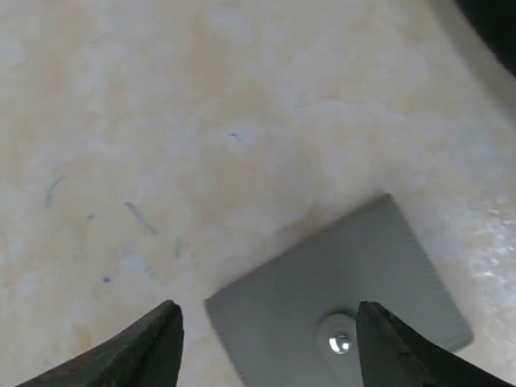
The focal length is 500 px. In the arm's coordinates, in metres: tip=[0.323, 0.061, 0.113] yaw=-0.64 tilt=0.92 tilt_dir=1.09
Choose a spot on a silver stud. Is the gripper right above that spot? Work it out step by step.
Silver stud: at (337, 337)
Going straight down, the gripper lands at: (310, 292)
Error right in the image: about 0.013 m
Error up in the image: about -0.019 m
Image right, in the arm's axes = (cos(yaw), sin(yaw)) = (cos(-0.64), sin(-0.64)) = (0.802, -0.597)
Image up, in the arm's axes = (-sin(yaw), cos(yaw)) = (0.597, 0.802)
Move = error right * image right + error up * image up = 0.013 * (0.802, -0.597) + (-0.019) * (0.597, 0.802) = (-0.001, -0.023) m
Goal = tip + move = (0.323, 0.061) + (-0.001, -0.023) = (0.322, 0.038) m
Length of the move = sqrt((-0.001)^2 + (-0.023)^2) = 0.023 m
Lined up (within 0.02 m)? 0.023 >= 0.02, so no
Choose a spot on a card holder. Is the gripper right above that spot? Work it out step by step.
Card holder: at (304, 308)
Going straight down, the gripper lands at: (310, 292)
Error right in the image: about -0.003 m
Error up in the image: about -0.007 m
Image right, in the arm's axes = (cos(yaw), sin(yaw)) = (cos(-0.64), sin(-0.64)) = (0.802, -0.597)
Image up, in the arm's axes = (-sin(yaw), cos(yaw)) = (0.597, 0.802)
Move = error right * image right + error up * image up = -0.003 * (0.802, -0.597) + (-0.007) * (0.597, 0.802) = (-0.007, -0.004) m
Goal = tip + move = (0.323, 0.061) + (-0.007, -0.004) = (0.316, 0.057) m
Length of the move = sqrt((-0.007)^2 + (-0.004)^2) = 0.008 m
Lined up (within 0.02 m)? 0.008 < 0.02, so yes
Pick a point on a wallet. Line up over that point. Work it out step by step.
Wallet: at (337, 273)
Going straight down, the gripper lands at: (310, 292)
Error right in the image: about 0.013 m
Error up in the image: about 0.010 m
Image right, in the arm's axes = (cos(yaw), sin(yaw)) = (cos(-0.64), sin(-0.64)) = (0.802, -0.597)
Image up, in the arm's axes = (-sin(yaw), cos(yaw)) = (0.597, 0.802)
Move = error right * image right + error up * image up = 0.013 * (0.802, -0.597) + 0.010 * (0.597, 0.802) = (0.016, 0.000) m
Goal = tip + move = (0.323, 0.061) + (0.016, 0.000) = (0.339, 0.061) m
Length of the move = sqrt(0.016^2 + 0.000^2) = 0.016 m
Lined up before the move (within 0.02 m)? 0.016 < 0.02, so yes
